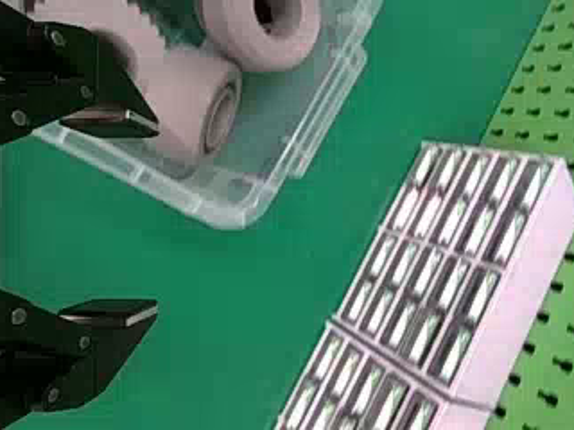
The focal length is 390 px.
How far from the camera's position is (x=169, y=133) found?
1.064ft

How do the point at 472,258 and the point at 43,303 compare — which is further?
the point at 472,258

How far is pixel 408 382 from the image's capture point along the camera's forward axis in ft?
1.54

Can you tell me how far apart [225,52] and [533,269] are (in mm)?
462

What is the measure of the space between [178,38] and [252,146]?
0.13 meters

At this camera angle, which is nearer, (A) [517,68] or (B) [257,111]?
(B) [257,111]

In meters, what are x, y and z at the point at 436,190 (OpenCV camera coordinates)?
(0.226, -0.036, 0.565)

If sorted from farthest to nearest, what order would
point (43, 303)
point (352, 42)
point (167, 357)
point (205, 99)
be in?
point (167, 357) > point (43, 303) > point (352, 42) > point (205, 99)

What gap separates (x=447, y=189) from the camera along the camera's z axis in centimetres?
55.3

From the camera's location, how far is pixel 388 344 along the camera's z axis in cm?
51.6

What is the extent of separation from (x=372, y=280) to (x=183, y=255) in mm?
284

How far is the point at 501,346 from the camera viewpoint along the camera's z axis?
48.4 centimetres

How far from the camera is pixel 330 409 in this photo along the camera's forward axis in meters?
0.53

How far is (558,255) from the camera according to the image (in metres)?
0.53

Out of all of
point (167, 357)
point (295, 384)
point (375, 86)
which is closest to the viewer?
point (167, 357)

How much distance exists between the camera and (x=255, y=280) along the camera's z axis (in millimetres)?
513

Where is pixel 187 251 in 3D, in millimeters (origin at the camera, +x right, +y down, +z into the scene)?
(-111, 42, 451)

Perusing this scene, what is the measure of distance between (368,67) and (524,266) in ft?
1.11

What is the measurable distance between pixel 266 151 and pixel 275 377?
0.37 meters

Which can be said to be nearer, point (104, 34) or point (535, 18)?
point (104, 34)

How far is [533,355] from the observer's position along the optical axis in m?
0.51

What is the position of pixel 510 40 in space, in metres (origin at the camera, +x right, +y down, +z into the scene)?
(0.429, -0.337, 0.705)

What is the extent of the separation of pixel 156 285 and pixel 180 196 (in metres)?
0.19
